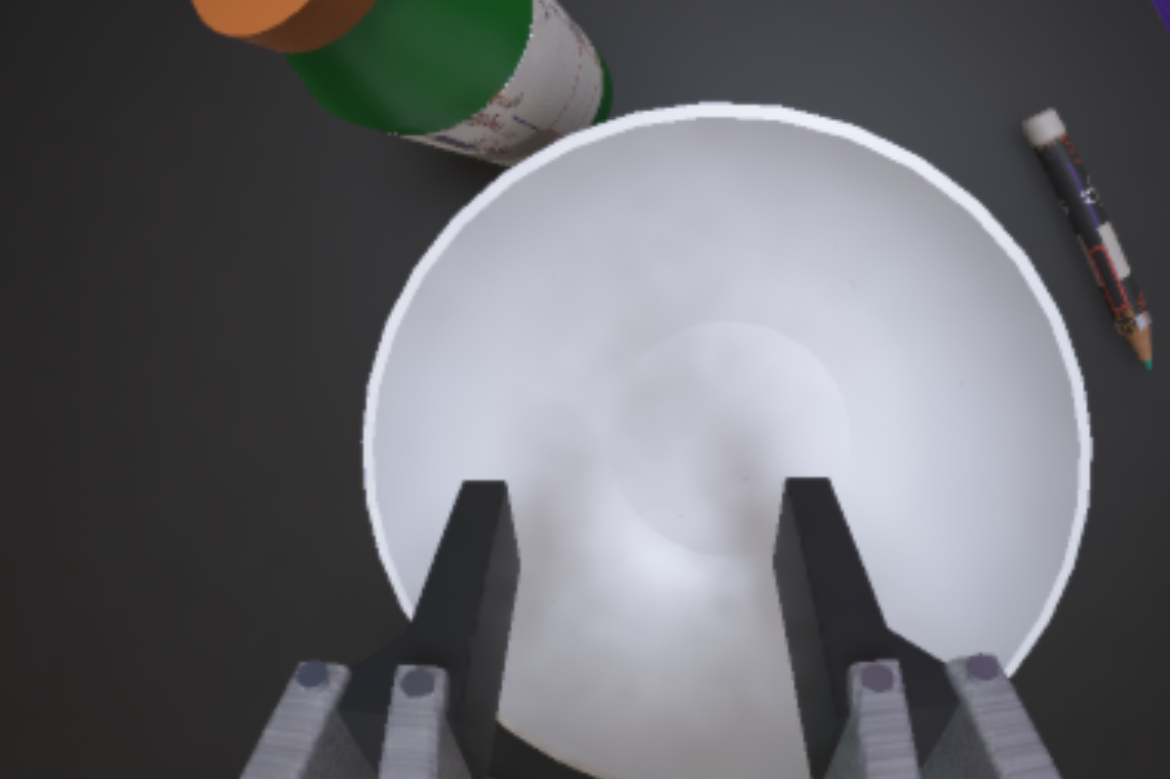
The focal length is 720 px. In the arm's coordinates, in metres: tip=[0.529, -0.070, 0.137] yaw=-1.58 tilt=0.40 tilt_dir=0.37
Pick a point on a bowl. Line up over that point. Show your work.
Bowl: pixel (688, 404)
Spot straight below the gripper: (692, 411)
Offset right in the image: about -0.001 m
Offset up in the image: about 0.002 m
Image right, in the arm's axes = (cos(yaw), sin(yaw)) = (cos(-1.58), sin(-1.58)) = (-0.009, -1.000)
Image up, in the arm's axes = (-sin(yaw), cos(yaw)) = (1.000, -0.009)
Move = offset right * image right + offset up * image up = -0.001 * (-0.009, -1.000) + 0.002 * (1.000, -0.009) = (0.002, 0.001) m
Goal = tip + move = (0.529, -0.070) + (0.002, 0.001) = (0.531, -0.069) m
Distance to move = sqrt(0.002^2 + 0.001^2) = 0.002 m
Lined up before moving (within 0.02 m)? 0.002 < 0.02, so yes
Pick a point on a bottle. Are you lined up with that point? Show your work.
Bottle: pixel (395, 10)
Spot straight below the gripper: (692, 411)
Offset right in the image: about -0.035 m
Offset up in the image: about 0.088 m
Image right, in the arm's axes = (cos(yaw), sin(yaw)) = (cos(-1.58), sin(-1.58)) = (-0.009, -1.000)
Image up, in the arm's axes = (-sin(yaw), cos(yaw)) = (1.000, -0.009)
Move = offset right * image right + offset up * image up = -0.035 * (-0.009, -1.000) + 0.088 * (1.000, -0.009) = (0.088, 0.034) m
Goal = tip + move = (0.529, -0.070) + (0.088, 0.034) = (0.617, -0.036) m
Distance to move = sqrt(0.088^2 + 0.034^2) = 0.094 m
Lined up (within 0.02 m)? 0.094 >= 0.02, so no
